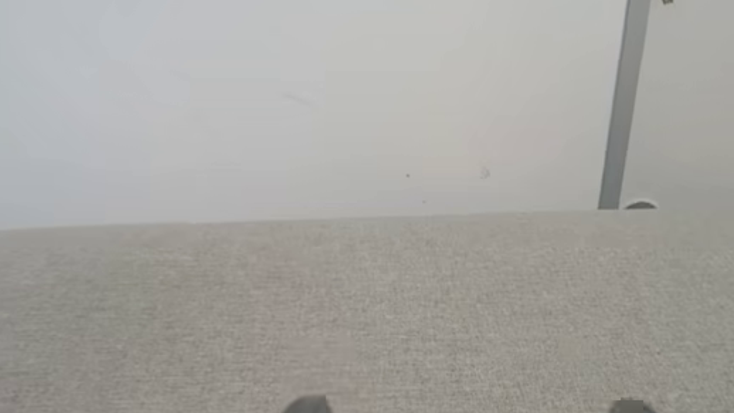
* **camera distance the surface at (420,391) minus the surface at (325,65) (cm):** -29
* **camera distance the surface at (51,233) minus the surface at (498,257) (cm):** 6
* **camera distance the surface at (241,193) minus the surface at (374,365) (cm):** 32
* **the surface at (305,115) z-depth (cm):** 56
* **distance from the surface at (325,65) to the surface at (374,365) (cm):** 32
